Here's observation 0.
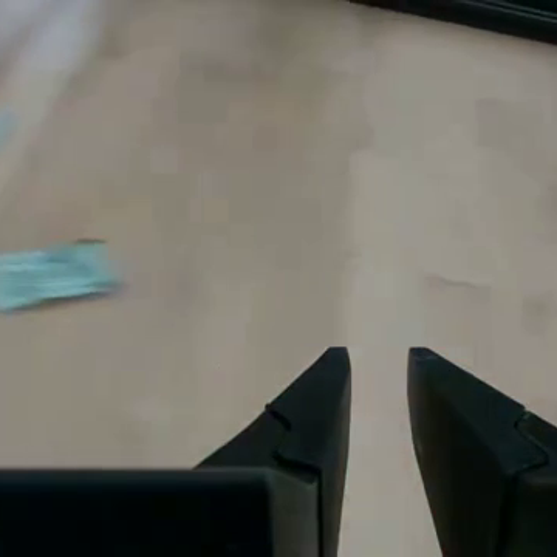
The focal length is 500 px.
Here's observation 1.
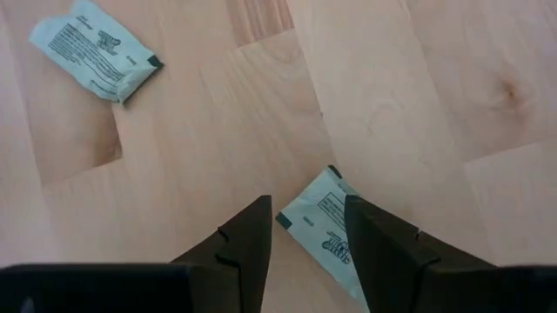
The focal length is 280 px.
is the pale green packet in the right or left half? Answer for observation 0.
left
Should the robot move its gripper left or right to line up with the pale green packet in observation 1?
left
